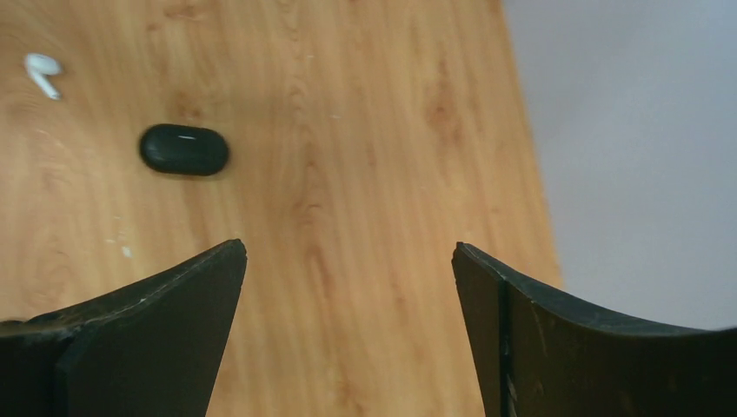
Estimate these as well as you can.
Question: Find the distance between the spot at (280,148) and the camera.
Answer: around 35.0 centimetres

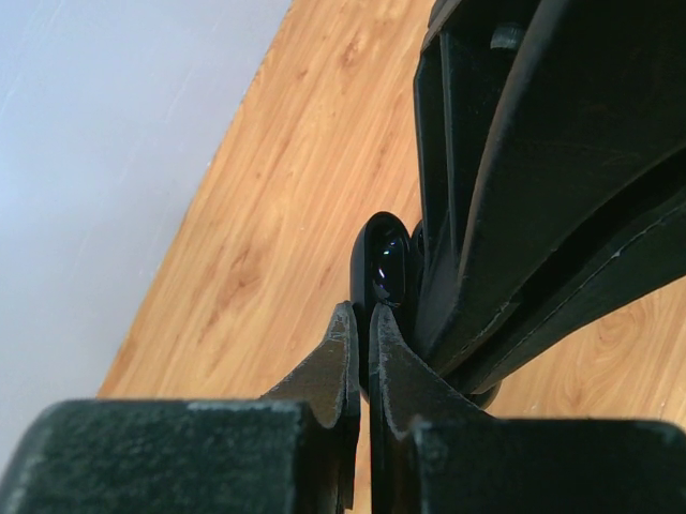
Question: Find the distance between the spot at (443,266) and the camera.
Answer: around 10.9 centimetres

